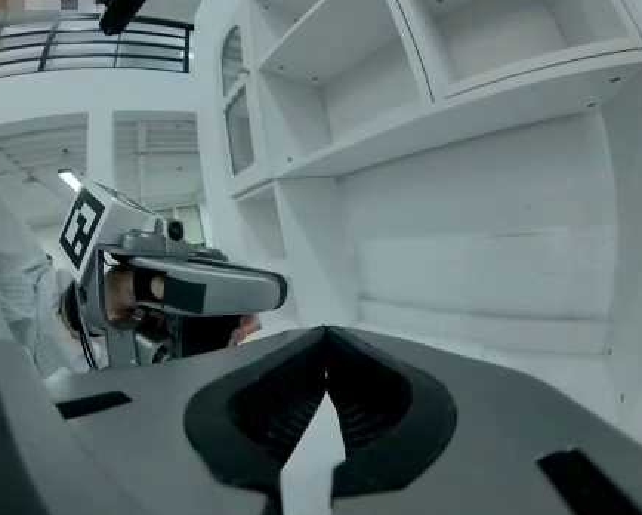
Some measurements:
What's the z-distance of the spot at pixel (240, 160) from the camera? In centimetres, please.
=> 66.5 centimetres
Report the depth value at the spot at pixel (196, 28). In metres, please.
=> 1.520 metres
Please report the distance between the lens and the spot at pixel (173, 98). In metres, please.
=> 1.588 metres
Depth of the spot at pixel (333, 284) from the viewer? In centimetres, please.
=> 69.1 centimetres
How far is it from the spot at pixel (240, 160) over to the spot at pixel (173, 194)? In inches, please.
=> 129.4 inches
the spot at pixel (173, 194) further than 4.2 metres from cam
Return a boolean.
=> false
